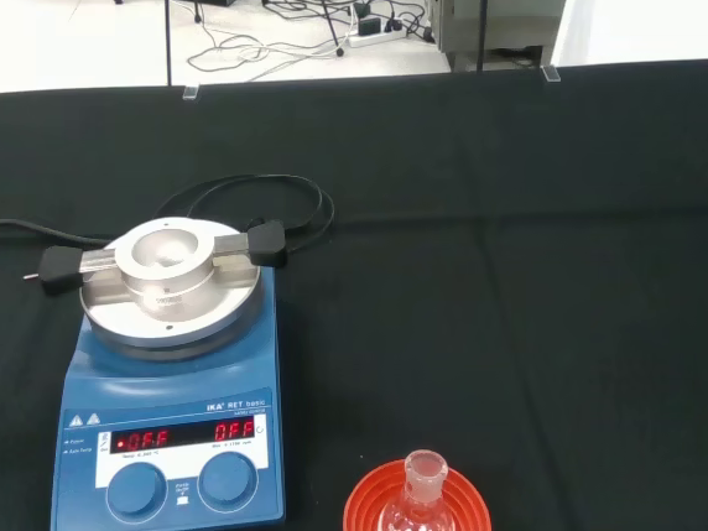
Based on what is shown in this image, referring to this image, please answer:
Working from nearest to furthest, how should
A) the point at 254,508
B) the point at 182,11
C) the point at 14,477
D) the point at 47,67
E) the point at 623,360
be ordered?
the point at 254,508, the point at 14,477, the point at 623,360, the point at 47,67, the point at 182,11

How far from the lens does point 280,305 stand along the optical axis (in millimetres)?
709

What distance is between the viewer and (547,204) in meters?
0.816

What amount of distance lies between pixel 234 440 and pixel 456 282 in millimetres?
280

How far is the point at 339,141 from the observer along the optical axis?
0.921m

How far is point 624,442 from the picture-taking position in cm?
58.8

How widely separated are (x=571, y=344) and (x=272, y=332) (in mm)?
262

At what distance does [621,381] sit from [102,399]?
41.3cm

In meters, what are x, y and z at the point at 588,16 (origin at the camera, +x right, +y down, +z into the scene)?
(0.611, -0.650, 1.974)

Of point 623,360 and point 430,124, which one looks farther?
point 430,124

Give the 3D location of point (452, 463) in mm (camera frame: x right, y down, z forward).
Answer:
(75, 150, 577)

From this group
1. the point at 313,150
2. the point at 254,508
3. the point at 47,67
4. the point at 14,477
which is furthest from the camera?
the point at 47,67

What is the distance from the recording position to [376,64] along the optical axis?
2501mm

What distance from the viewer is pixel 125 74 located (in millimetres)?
2443

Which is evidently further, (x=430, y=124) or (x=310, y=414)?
(x=430, y=124)

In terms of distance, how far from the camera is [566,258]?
2.459 feet

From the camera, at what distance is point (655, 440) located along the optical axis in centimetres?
58.9

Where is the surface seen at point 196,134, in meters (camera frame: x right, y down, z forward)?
(-0.196, -0.163, 0.939)

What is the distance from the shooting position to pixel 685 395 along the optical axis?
62.0 cm

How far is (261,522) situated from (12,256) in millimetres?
414

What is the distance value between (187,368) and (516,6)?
188.1cm

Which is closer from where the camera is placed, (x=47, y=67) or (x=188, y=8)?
(x=47, y=67)

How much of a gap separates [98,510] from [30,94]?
0.692m
